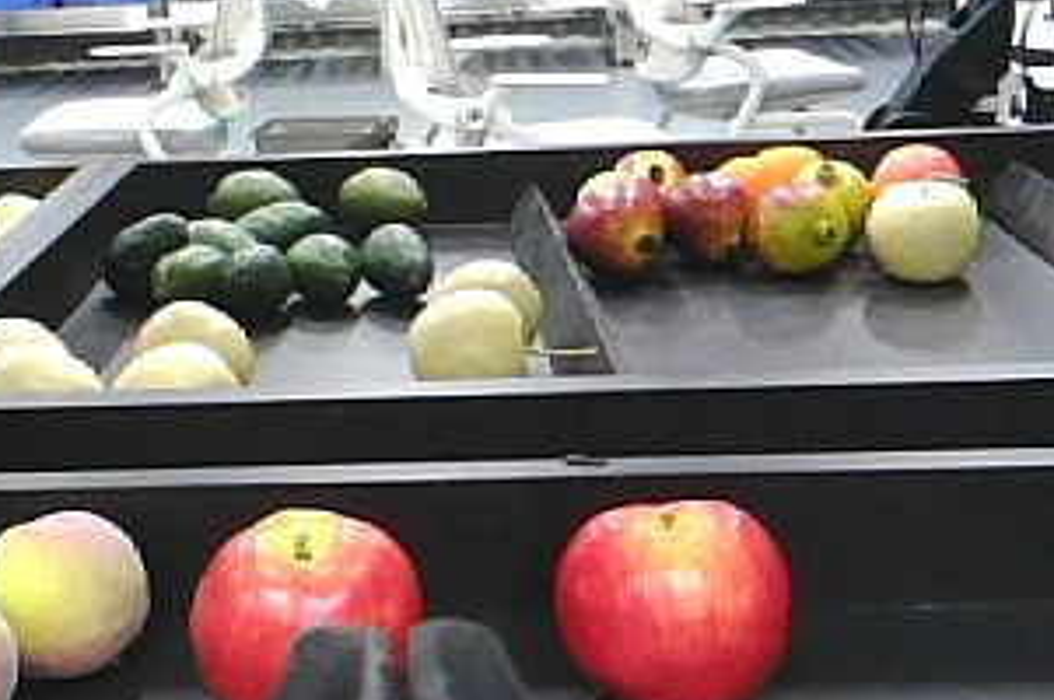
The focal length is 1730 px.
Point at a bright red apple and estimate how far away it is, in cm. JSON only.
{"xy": [705, 208], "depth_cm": 140.3}
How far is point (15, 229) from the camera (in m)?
1.389
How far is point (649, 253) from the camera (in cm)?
137.8
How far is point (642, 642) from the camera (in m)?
0.699
